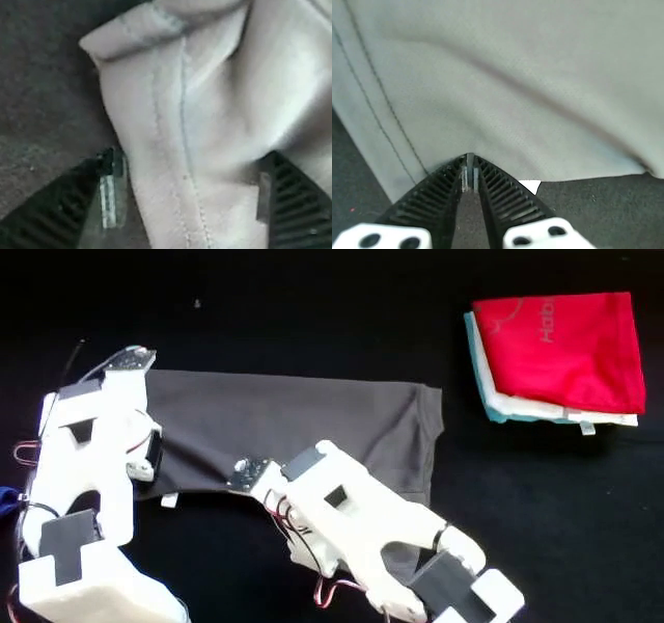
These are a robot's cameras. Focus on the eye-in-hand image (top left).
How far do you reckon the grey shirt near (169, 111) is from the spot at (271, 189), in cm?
2.7 centimetres
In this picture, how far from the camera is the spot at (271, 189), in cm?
10.5 centimetres
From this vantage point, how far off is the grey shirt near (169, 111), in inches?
4.1 inches
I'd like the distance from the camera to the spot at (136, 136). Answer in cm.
11.2 centimetres
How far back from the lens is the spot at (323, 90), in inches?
3.9 inches
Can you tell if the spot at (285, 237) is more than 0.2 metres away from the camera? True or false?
False
